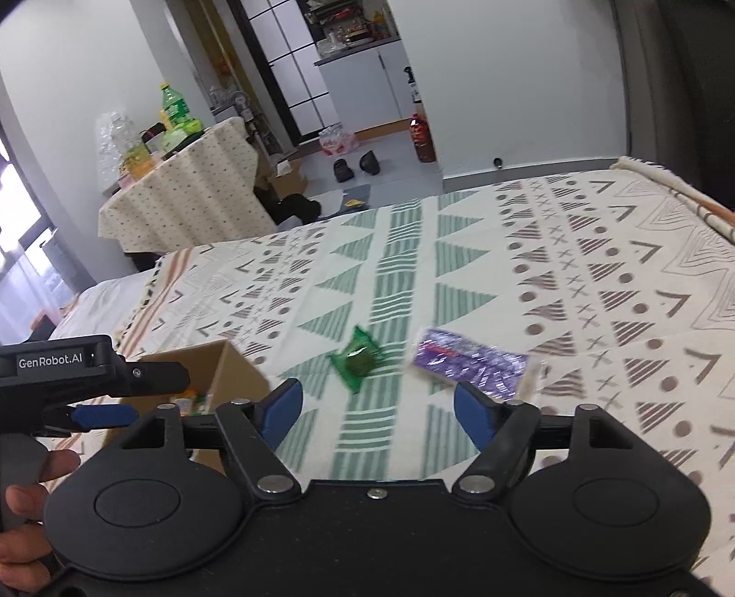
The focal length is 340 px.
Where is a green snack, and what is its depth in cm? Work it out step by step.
Location: (363, 355)
Opposite edges: (340, 377), (373, 340)
Apparent size = √((373 - 340)² + (377 - 340)²) = 50 px
Real size ≈ 5.2 cm
Distance = focal length · real size / apparent size = 340 · 5.2 / 50 = 35.4 cm
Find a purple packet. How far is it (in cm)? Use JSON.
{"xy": [445, 353], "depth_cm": 30.6}
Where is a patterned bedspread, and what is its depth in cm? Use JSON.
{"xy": [601, 274], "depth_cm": 32.7}
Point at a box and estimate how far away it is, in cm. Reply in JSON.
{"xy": [223, 376], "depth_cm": 27.9}
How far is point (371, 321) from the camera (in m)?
0.41
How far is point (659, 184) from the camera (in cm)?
38.3
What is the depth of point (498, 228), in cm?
44.8
